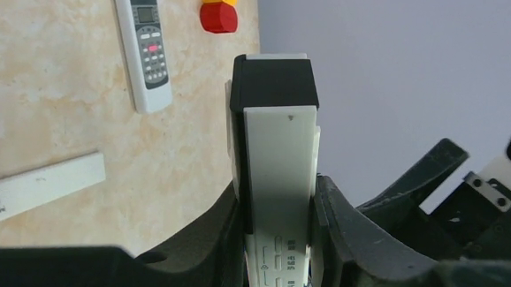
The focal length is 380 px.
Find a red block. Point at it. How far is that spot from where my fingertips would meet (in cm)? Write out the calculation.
Where the fingertips would meet: at (283, 184), depth ≈ 14.9 cm
Red block: at (218, 18), depth ≈ 53.7 cm
Forward = object depth - fingertip depth = 53.7 - 14.9 = 38.8 cm
Right of the fingertips ≈ -9.2 cm
Down from the fingertips ≈ -18.2 cm
Straight-line distance = √(forward² + right² + down²) = √(38.8² + (-9.2)² + (-18.2)²) = 43.8 cm
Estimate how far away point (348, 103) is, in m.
0.810
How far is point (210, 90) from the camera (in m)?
0.575
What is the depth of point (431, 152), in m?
0.274
